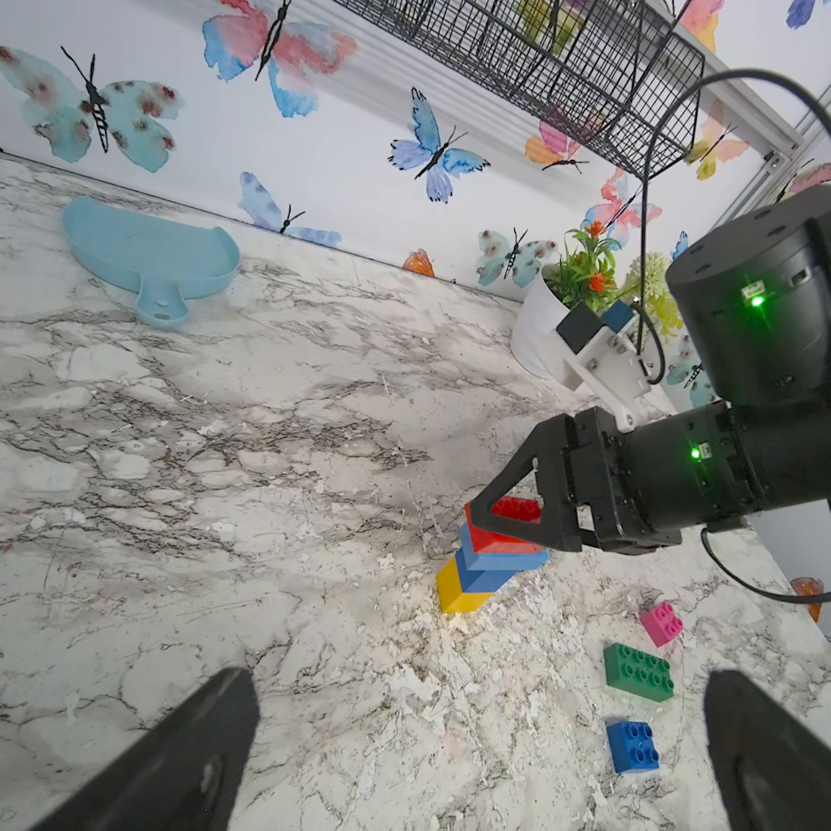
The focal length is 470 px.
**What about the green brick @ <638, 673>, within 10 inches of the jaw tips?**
no

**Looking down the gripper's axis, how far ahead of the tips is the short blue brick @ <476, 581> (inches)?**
7.5 inches more.

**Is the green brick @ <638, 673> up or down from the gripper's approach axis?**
For pointing at the green brick @ <638, 673>, the required vertical shift in the gripper's frame is down.

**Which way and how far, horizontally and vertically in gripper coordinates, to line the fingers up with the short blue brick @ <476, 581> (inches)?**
Move the gripper 0.1 inches right and 6.3 inches down.

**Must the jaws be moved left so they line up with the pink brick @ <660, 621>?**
no

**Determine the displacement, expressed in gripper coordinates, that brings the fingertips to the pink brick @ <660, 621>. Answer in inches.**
In the end effector's own frame, reaching the pink brick @ <660, 621> takes a move of 7.5 inches right, 11.7 inches down and 11.0 inches forward.

